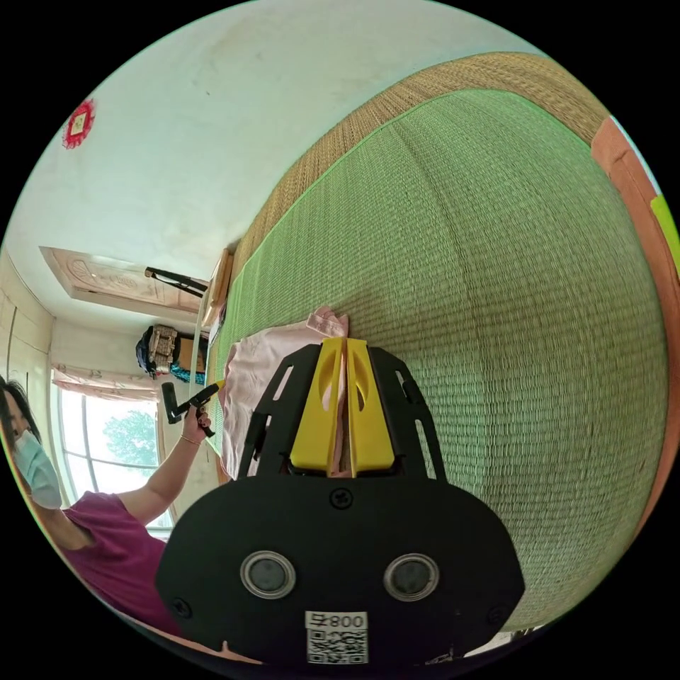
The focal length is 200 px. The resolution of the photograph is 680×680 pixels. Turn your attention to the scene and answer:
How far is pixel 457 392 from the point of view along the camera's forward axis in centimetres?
16.8

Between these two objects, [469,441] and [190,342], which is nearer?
[469,441]

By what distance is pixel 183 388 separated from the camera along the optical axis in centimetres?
299.6

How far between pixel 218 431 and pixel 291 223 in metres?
0.998

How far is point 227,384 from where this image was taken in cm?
72.6

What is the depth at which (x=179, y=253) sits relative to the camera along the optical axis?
42.34 inches

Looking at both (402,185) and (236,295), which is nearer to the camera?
(402,185)

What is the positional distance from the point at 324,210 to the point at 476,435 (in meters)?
0.515

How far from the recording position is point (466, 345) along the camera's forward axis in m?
0.168

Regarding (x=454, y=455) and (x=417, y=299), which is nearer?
(x=454, y=455)

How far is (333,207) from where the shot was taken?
38.2 cm

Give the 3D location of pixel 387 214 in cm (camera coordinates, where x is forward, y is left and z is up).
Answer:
(26.3, -7.0, 20.3)

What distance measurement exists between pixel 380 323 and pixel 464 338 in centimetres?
10.8

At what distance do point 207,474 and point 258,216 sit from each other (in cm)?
452.4

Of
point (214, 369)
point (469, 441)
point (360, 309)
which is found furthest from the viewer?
point (214, 369)

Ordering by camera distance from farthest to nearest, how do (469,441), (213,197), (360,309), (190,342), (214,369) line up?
(190,342) → (214,369) → (213,197) → (360,309) → (469,441)

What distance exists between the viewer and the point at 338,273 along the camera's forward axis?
333 millimetres

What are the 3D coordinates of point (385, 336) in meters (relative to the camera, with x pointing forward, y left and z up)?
(0.240, -0.053, 0.012)

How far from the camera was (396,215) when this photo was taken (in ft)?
0.821

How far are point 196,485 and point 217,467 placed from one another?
0.641 meters

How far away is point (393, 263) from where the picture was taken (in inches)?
9.69

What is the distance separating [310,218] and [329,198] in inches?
2.88

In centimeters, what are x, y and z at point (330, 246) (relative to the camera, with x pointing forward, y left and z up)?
(36.6, 2.4, 19.6)
